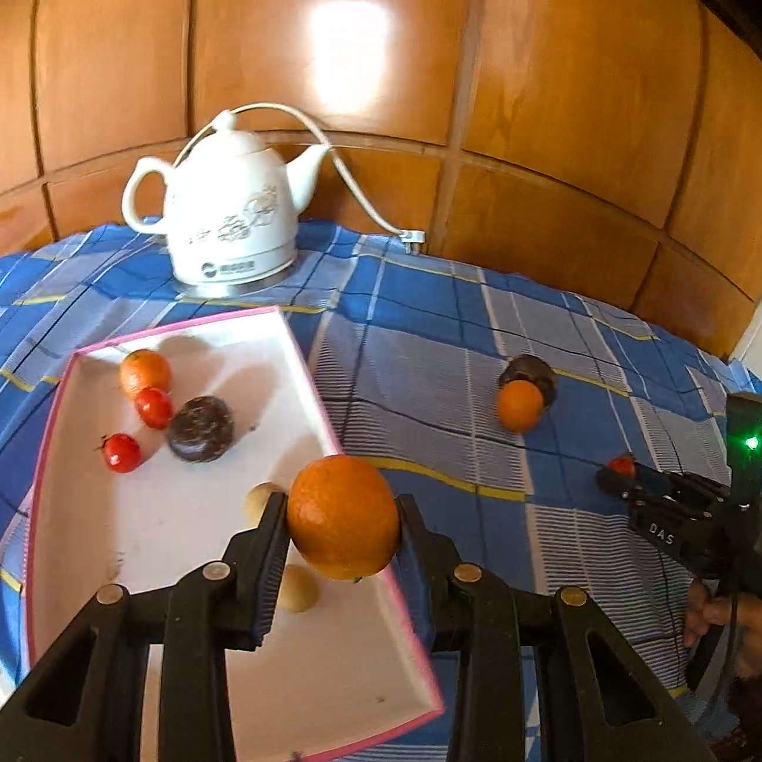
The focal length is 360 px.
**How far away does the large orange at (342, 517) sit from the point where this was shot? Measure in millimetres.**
Its depth is about 100mm.

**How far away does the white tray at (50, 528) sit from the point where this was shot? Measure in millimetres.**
Its depth is about 157mm.

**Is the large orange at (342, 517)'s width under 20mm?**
No.

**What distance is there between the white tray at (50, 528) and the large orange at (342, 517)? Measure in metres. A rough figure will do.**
roughly 0.19m

